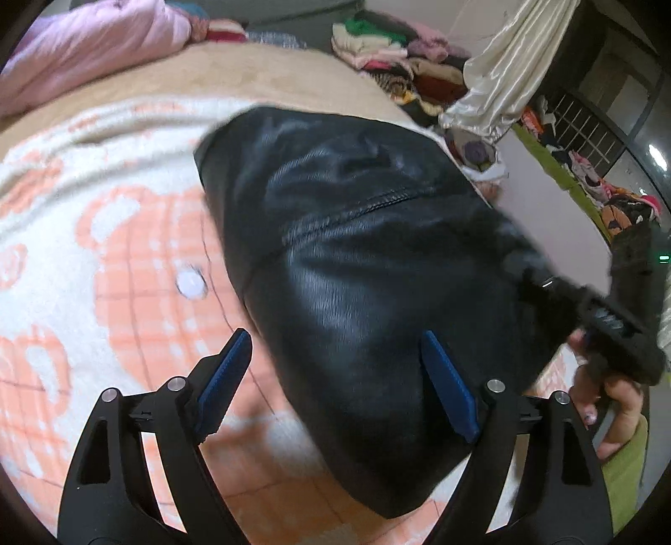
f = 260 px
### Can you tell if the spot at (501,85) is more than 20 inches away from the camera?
Yes

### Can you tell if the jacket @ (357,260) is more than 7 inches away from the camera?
No

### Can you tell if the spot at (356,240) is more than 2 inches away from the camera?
Yes

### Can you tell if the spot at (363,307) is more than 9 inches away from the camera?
No

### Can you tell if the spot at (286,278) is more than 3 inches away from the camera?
Yes

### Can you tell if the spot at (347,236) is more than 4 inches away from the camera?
Yes

